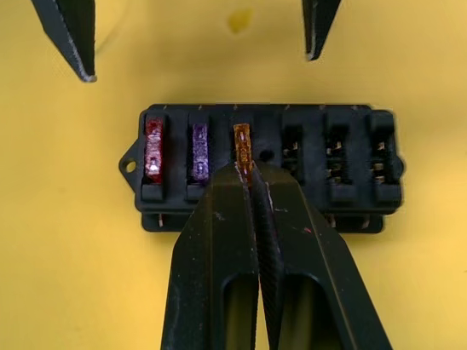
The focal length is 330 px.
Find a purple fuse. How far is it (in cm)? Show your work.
Position in the image: (199, 152)
Opposite edges: (200, 124), (200, 183)
Size in the image = 183 - 124 = 59 px
Real size ≈ 2.0 cm
Depth = focal length × real size / size in the image = 330 × 2.0 / 59 = 11.2 cm
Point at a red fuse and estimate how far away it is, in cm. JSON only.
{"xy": [153, 152], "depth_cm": 10.8}
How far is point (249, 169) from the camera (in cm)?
10.1
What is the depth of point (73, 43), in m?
0.100
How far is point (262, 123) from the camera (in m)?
0.115
